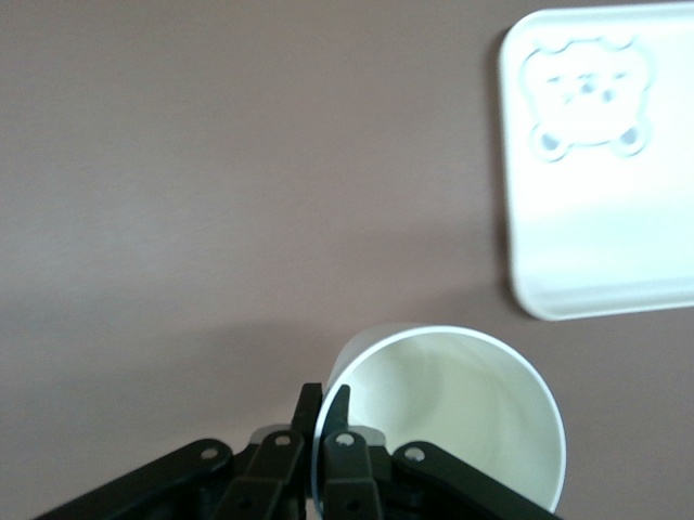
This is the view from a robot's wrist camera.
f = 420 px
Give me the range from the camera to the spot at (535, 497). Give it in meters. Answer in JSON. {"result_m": 0.149}
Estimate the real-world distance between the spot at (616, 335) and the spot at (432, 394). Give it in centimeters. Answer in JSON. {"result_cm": 20.8}
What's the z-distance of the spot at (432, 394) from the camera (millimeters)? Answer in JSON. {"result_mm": 205}
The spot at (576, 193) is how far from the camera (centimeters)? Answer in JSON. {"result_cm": 31.3}
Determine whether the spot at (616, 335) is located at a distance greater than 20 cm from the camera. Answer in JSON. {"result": true}
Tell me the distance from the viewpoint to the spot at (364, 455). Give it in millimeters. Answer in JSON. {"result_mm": 112}
